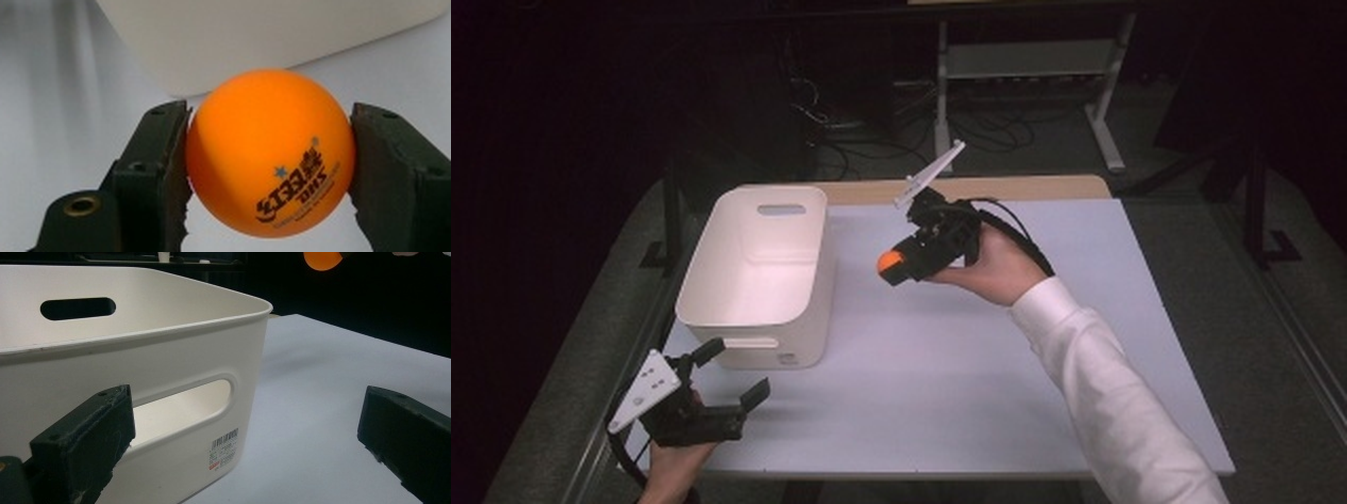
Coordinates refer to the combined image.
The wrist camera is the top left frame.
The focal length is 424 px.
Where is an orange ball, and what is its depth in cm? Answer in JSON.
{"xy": [268, 152], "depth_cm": 8.4}
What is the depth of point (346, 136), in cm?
9.2
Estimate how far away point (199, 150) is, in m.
0.091
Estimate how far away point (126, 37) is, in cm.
24.6
